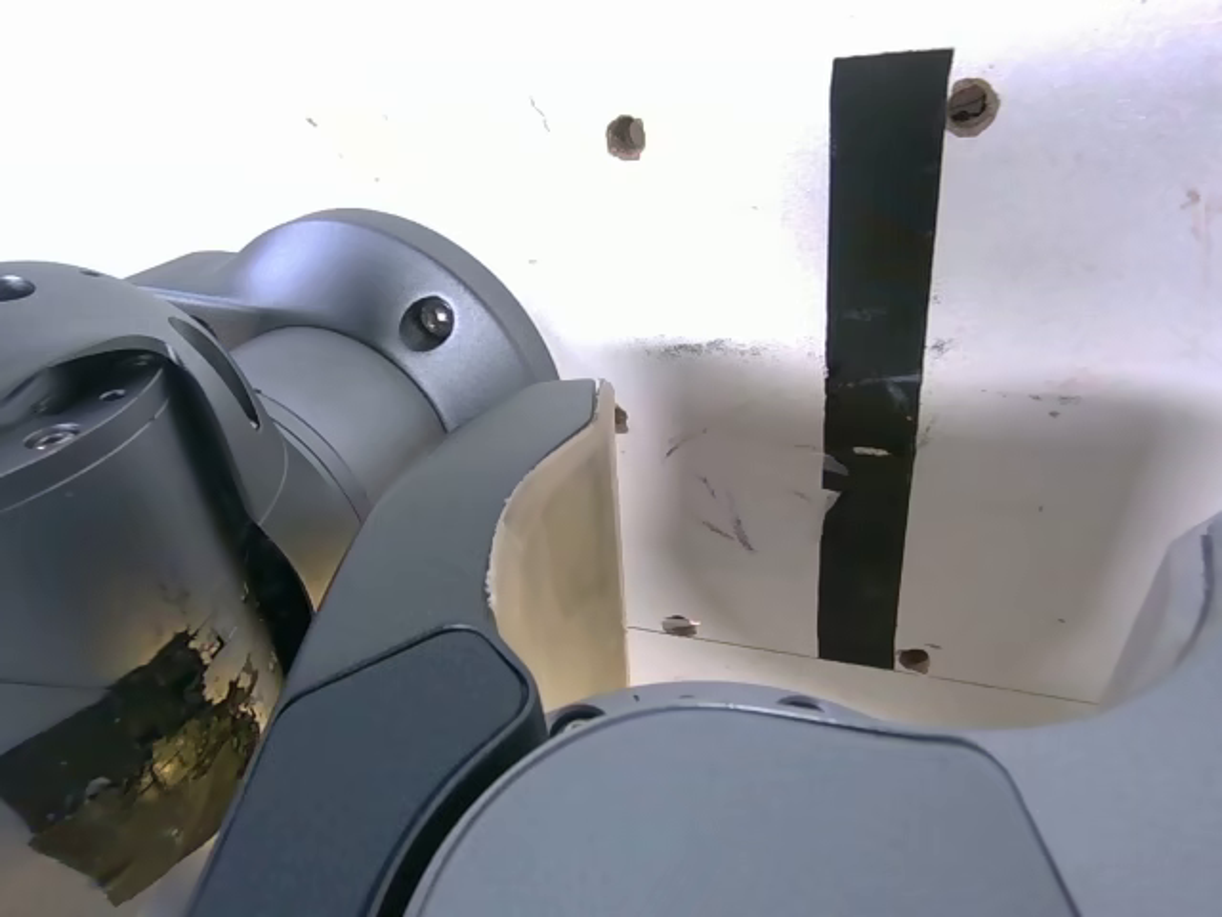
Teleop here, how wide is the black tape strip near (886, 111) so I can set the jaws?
2.0 centimeters

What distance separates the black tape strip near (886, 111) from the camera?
13.7 centimeters

